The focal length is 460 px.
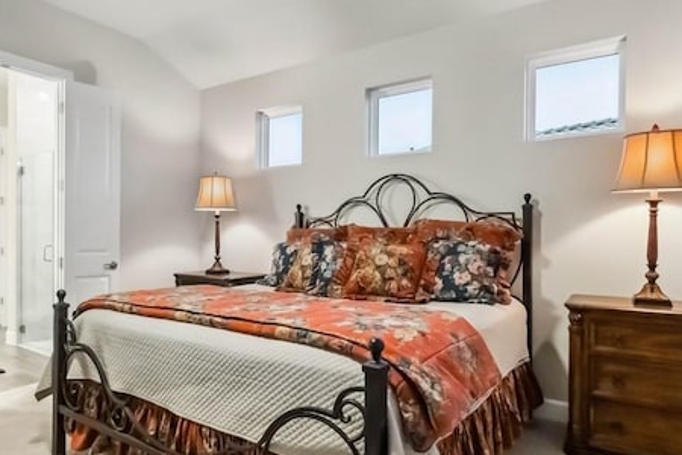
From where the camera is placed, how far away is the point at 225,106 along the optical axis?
4705 millimetres

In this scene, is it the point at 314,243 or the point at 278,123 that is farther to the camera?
the point at 278,123

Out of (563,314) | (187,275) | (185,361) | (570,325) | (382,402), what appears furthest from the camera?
(187,275)

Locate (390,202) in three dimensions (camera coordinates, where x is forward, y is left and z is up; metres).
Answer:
(3.68, -0.37, 0.19)

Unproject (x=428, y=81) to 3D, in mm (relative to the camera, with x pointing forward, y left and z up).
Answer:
(3632, -648, 1102)

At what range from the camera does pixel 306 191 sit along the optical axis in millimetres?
4120

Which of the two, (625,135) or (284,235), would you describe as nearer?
(625,135)

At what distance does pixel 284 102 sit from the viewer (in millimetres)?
4297

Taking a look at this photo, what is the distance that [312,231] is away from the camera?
3459 millimetres

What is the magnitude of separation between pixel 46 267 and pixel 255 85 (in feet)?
8.96

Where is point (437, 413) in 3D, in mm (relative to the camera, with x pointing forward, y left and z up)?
(1403, -287, -562)

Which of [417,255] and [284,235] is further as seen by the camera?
[284,235]

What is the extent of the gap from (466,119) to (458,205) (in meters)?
0.61

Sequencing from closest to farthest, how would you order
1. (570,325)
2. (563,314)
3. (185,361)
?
(185,361) → (570,325) → (563,314)

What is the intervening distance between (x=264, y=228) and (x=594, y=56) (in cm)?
286

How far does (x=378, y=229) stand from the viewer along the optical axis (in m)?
3.29

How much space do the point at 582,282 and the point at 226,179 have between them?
2992 mm

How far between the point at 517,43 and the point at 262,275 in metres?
2.70

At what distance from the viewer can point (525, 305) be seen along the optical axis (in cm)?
307

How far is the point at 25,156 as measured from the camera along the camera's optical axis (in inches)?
179

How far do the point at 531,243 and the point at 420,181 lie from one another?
0.90 metres

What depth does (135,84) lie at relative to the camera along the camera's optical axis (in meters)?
4.27

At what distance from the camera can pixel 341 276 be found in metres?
3.00
